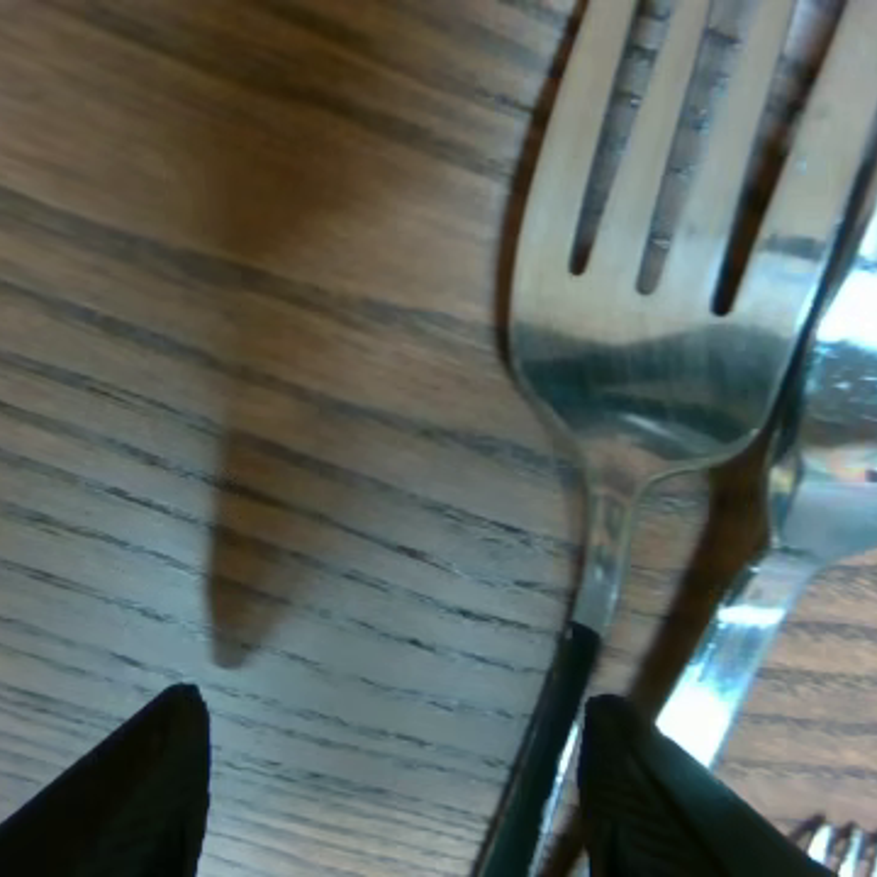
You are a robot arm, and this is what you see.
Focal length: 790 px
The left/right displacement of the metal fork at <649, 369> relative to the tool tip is 26 millimetres to the right.
